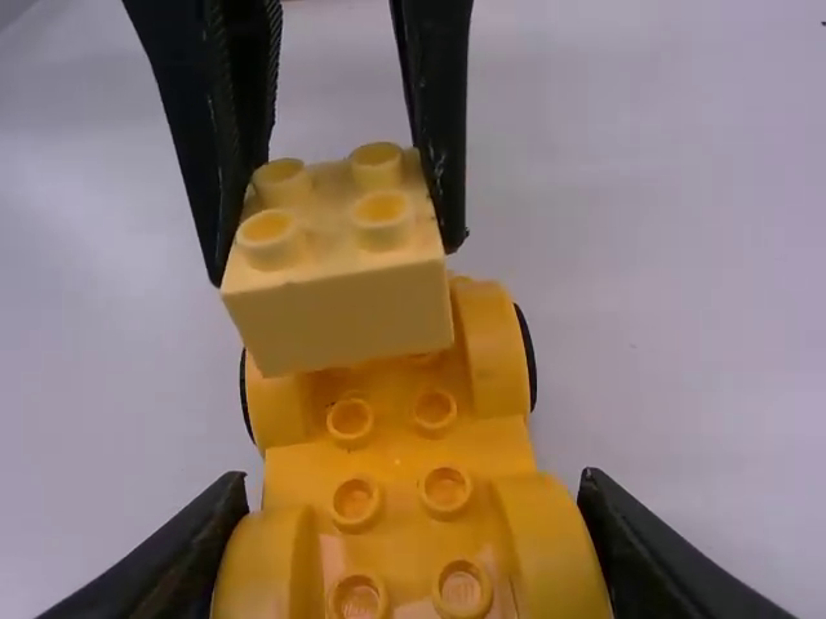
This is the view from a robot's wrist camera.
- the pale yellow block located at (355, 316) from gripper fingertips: 40 millimetres
